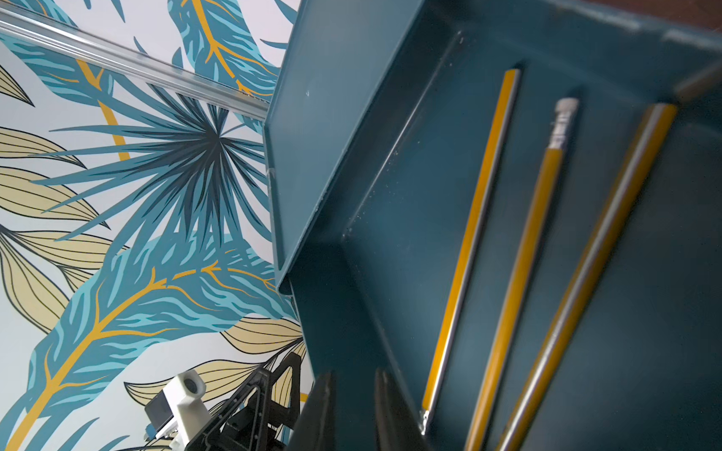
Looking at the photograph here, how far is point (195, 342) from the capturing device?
0.530 meters

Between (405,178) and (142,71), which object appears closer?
(405,178)

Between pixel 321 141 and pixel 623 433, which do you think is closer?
pixel 623 433

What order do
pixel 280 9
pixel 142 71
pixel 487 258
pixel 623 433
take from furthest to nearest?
pixel 142 71
pixel 280 9
pixel 487 258
pixel 623 433

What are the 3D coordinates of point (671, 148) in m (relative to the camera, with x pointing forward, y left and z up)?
(0.097, -0.102, 0.024)

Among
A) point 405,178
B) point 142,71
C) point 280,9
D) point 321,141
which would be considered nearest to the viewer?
point 321,141

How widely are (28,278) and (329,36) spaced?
1.882ft

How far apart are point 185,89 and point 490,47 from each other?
2.002 feet

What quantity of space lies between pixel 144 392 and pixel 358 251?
0.506 m

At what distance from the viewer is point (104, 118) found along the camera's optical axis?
0.495 m

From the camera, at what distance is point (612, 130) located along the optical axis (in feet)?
0.361

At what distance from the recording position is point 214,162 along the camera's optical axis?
589mm

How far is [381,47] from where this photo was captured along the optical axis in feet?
0.417

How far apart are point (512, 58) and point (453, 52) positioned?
0.042m

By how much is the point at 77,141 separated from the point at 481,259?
25.66 inches

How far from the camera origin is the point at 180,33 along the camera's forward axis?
0.467 m

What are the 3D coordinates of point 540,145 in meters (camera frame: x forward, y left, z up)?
(0.130, -0.080, 0.034)

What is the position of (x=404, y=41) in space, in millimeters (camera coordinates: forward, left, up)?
(108, -16, 65)

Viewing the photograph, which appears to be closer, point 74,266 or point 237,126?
point 74,266

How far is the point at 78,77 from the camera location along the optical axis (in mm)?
481

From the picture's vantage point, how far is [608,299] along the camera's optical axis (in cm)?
10.7

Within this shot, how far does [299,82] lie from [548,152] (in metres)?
0.186

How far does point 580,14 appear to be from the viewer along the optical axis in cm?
7.2
